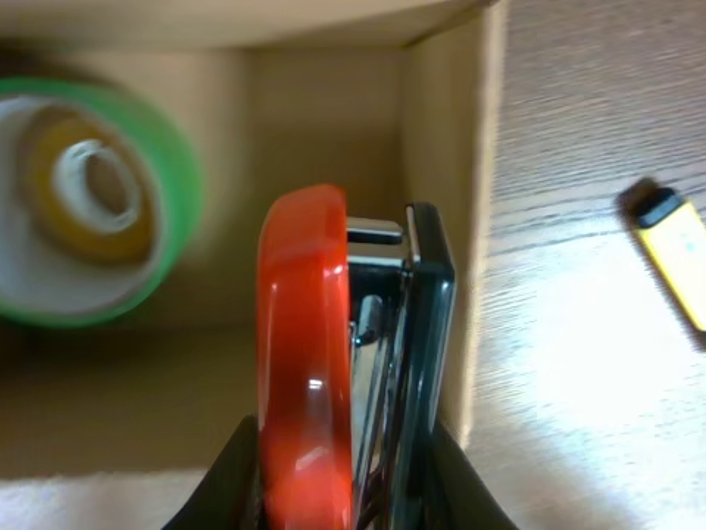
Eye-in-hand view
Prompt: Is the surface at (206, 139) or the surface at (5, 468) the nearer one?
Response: The surface at (5, 468).

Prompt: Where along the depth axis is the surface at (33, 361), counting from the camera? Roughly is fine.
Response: 21 cm.

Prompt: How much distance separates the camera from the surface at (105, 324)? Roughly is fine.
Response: 24 cm.

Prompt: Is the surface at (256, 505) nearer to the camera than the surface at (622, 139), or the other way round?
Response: The surface at (256, 505).

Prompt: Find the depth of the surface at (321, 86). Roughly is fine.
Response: 21 cm.

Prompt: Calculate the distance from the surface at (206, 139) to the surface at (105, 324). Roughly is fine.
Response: 11 cm.

